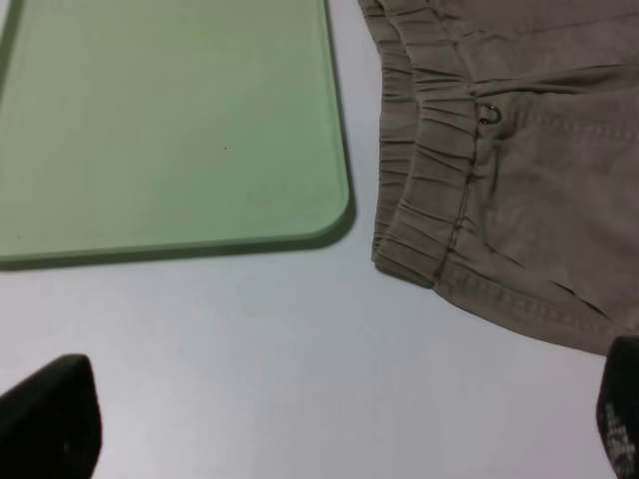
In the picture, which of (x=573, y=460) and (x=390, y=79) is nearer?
(x=573, y=460)

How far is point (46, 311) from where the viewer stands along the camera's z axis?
37.9 centimetres

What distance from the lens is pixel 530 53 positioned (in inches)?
19.01

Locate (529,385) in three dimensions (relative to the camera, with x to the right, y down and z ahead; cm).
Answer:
(12.3, 8.6, 35.5)

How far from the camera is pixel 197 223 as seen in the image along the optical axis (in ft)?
1.348

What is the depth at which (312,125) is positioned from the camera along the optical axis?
45.8 cm

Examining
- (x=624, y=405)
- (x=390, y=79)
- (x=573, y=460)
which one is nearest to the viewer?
(x=624, y=405)

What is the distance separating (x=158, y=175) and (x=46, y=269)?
0.098 metres

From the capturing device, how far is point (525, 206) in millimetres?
413

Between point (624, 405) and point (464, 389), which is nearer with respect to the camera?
point (624, 405)

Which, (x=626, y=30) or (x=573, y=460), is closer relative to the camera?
(x=573, y=460)

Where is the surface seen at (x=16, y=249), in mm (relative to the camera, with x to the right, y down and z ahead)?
(-196, 9, 399)

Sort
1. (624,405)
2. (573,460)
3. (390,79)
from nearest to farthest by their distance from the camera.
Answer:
(624,405) → (573,460) → (390,79)

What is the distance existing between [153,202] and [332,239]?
127mm

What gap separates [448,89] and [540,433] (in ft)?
0.780

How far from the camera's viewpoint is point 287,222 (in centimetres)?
41.1

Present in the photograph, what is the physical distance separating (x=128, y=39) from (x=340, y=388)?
34.1cm

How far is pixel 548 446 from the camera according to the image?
13.28 inches

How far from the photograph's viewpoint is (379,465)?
0.332 metres

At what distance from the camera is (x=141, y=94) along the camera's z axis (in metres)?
0.476

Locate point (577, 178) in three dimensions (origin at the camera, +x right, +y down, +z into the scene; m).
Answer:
(0.180, -0.041, 0.425)

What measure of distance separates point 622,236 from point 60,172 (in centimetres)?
38.6

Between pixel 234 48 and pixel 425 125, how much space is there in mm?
185
